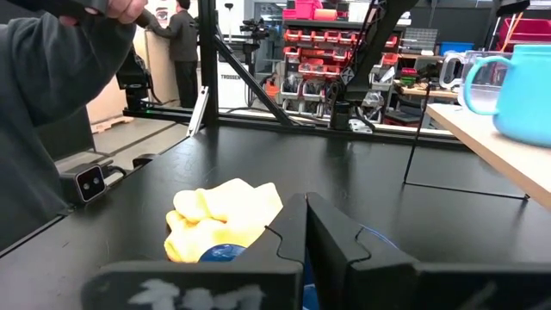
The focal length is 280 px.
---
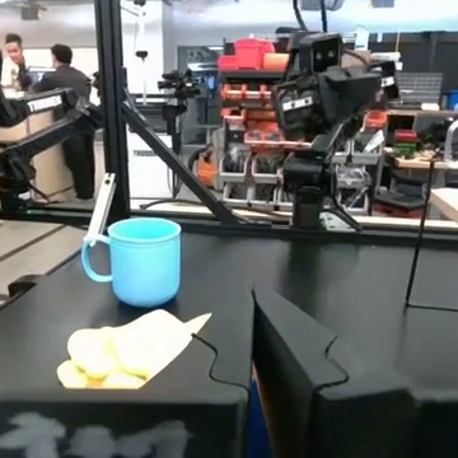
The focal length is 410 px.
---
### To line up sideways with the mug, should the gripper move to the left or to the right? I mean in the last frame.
left

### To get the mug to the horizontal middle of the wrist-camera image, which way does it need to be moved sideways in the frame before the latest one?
left

